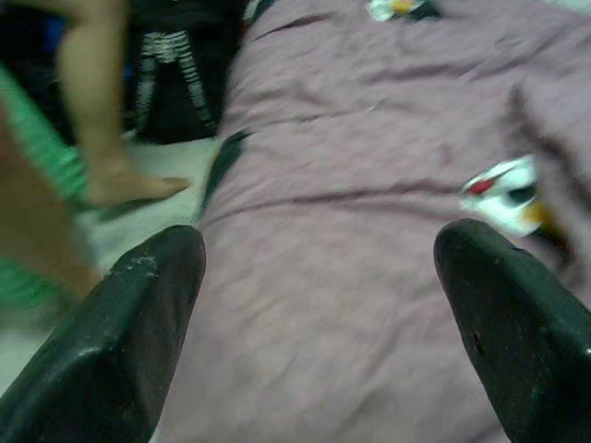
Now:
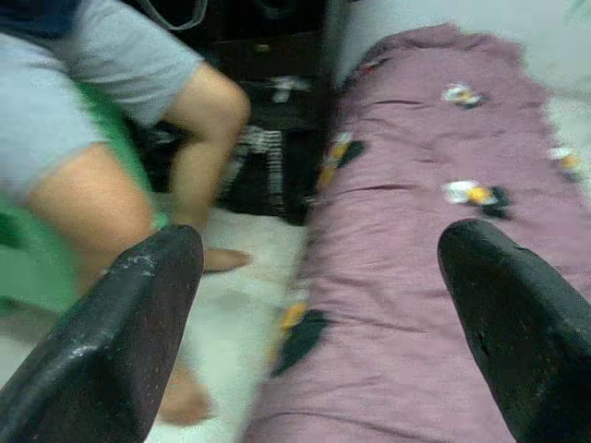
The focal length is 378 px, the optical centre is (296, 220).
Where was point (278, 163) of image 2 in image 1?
[193, 71]
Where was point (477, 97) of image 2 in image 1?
out of view
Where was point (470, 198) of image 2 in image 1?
[396, 9]
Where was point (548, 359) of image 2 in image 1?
on the gripper
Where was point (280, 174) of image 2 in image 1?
[198, 83]
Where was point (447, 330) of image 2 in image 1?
[391, 103]
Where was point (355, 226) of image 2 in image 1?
[269, 56]
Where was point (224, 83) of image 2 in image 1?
out of view
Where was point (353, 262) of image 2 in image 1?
[271, 79]
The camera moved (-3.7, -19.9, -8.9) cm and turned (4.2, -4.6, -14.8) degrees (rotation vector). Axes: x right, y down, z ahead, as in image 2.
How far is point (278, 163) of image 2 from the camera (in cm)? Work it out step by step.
Same point in image 1: (193, 71)
Lens distortion: small
Corrected for the turn = (193, 71) rotated by (-4.2, 4.6, 14.8) degrees = (263, 87)
Parallax in y = 87 - 163 = -76 px
Pixels from centre = 87 - 220 = -133 px
Depth = (focal length * move down - pixels from centre * move ahead) / parallax = (378 * (-19.9) - (-133) * (-8.9)) / (-76) = (-7522.2 - 1183.7) / (-76) = -8705.9 / (-76) = 114.6 cm
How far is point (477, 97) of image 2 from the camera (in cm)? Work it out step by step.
Same point in image 1: out of view, so can't triangulate
Depth ~ 105.1 cm
